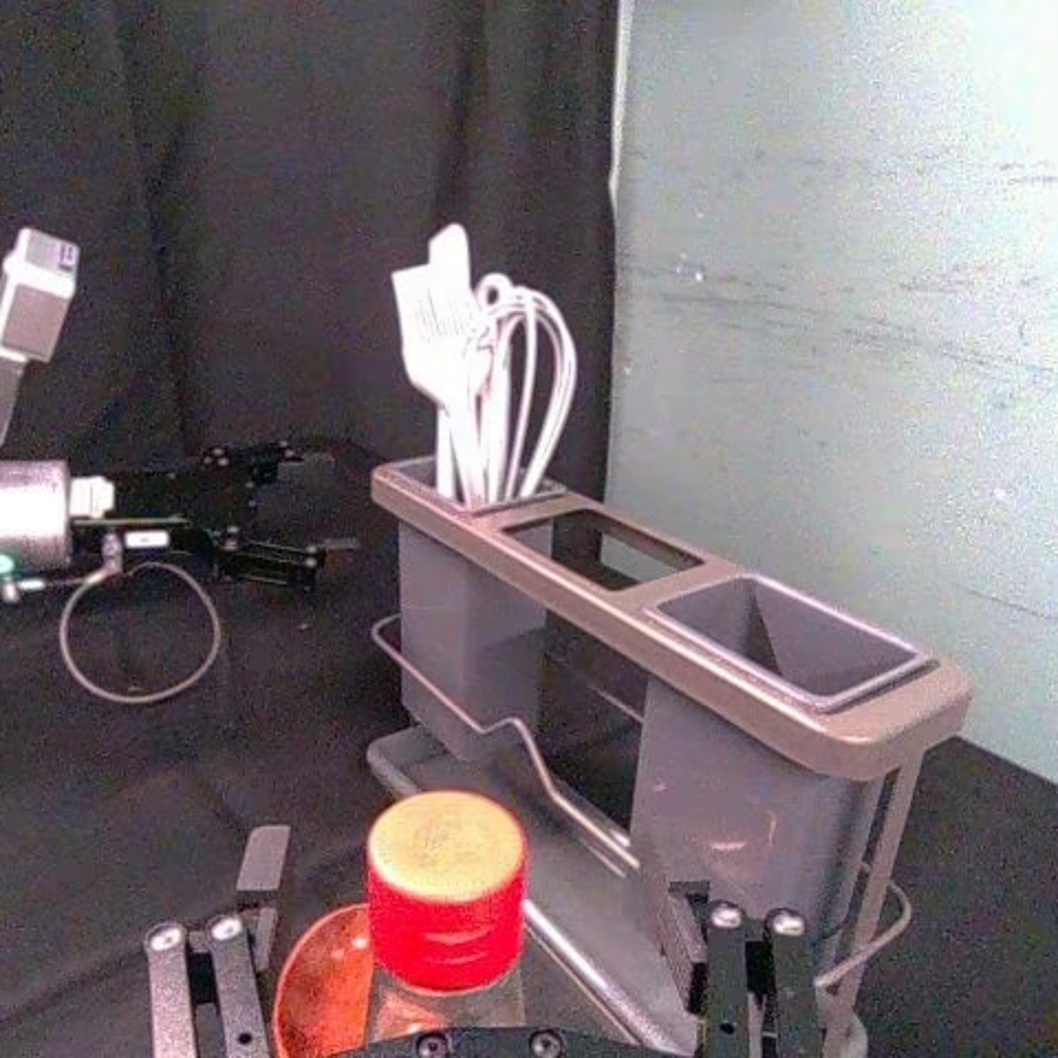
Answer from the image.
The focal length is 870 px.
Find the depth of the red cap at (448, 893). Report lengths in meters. 0.149
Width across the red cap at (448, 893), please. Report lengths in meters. 0.028
